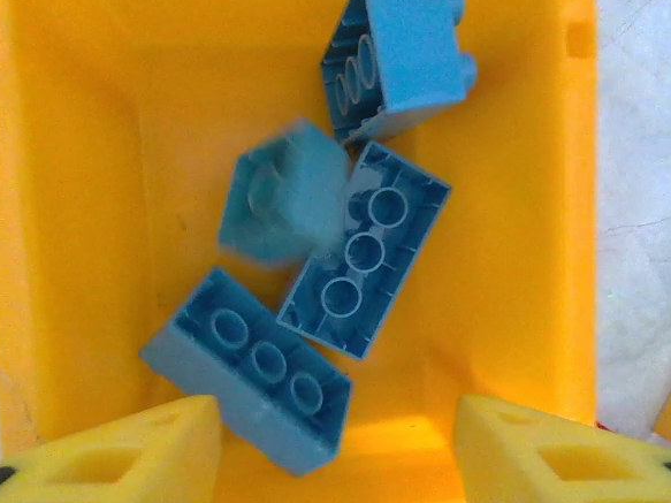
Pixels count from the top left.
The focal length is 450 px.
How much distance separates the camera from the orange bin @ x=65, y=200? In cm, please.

9.2 cm.

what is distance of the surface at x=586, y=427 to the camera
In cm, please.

7.3 cm.

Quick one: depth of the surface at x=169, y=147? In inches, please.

5.9 in.

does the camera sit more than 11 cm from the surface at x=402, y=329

Yes.

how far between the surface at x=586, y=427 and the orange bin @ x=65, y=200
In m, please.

0.106 m.

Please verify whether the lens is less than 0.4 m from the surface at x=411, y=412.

Yes.

